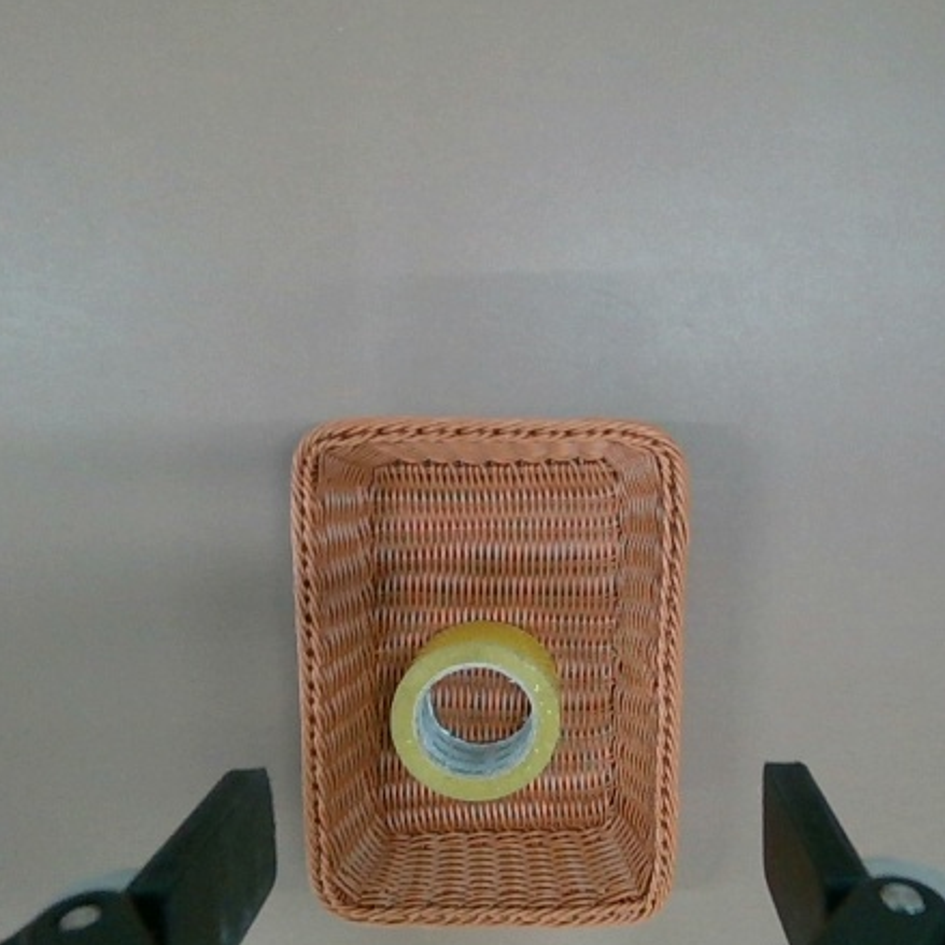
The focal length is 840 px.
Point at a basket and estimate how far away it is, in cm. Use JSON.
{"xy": [537, 526], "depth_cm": 57.7}
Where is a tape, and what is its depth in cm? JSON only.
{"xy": [461, 769], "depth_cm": 56.2}
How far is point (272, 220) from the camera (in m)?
0.548
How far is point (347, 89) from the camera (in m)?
0.536
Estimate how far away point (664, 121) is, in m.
0.538
